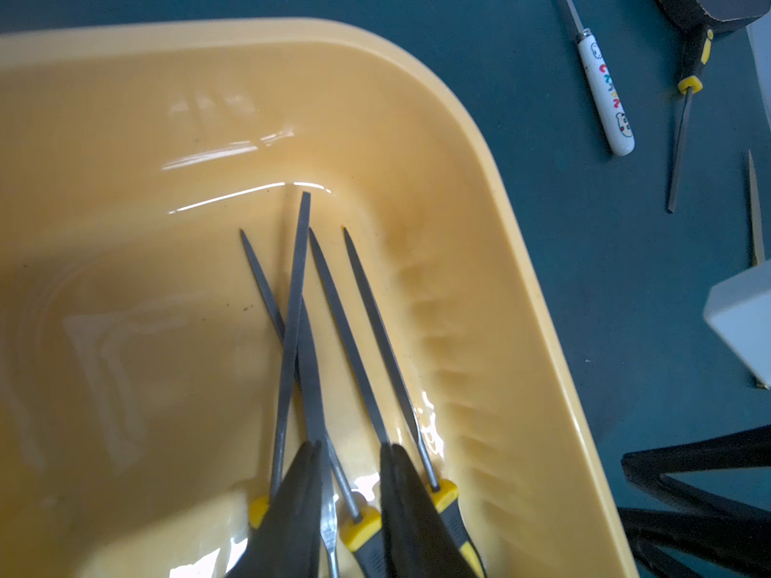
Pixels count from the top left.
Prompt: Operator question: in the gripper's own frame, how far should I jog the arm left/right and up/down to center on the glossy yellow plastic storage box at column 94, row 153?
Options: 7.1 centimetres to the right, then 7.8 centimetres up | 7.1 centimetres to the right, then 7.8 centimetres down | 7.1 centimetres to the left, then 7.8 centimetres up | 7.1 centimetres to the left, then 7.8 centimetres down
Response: 7.1 centimetres to the left, then 7.8 centimetres up

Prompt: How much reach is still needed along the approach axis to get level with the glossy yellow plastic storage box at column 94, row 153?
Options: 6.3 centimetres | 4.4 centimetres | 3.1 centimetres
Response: 3.1 centimetres

